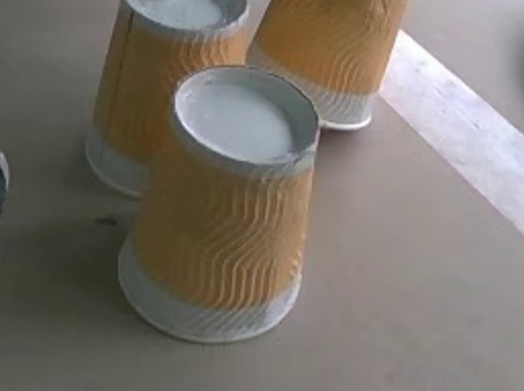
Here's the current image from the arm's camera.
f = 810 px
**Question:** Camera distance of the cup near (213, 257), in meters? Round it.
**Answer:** 0.27

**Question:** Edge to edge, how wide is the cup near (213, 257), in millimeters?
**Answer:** 57

